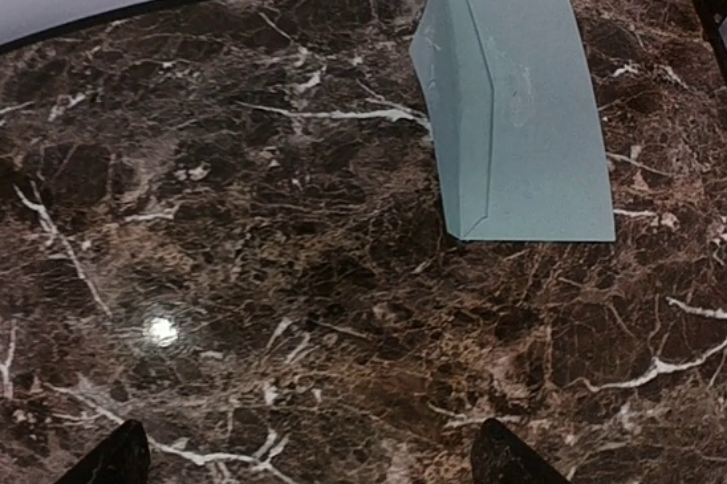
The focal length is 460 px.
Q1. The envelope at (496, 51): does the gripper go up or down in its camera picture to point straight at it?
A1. Up

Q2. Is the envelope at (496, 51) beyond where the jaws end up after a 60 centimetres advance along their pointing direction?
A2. No

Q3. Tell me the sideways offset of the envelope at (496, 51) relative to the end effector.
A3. Right 14.0 centimetres

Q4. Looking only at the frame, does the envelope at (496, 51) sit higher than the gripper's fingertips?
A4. Yes

